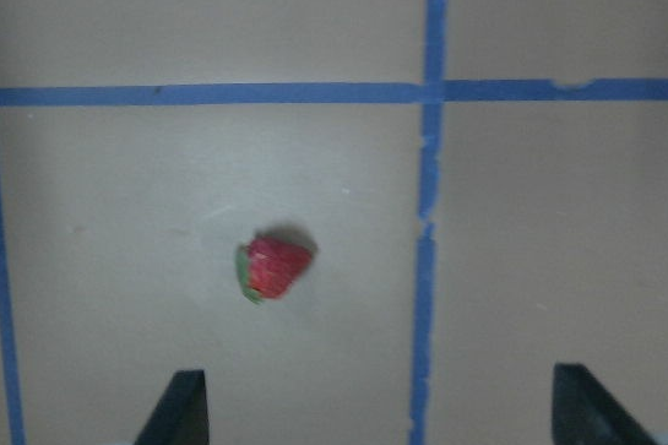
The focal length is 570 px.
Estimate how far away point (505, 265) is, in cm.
27.7
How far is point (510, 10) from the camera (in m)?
0.257
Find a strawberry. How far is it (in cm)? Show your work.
Position in the image: (270, 265)
Edge pixels: (238, 269), (303, 269)
Size in pixels = 303 - 238 = 65 px
True size ≈ 3.3 cm
Depth = focal length · true size / size in pixels = 570 · 3.3 / 65 = 28.9 cm
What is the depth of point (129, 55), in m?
0.289
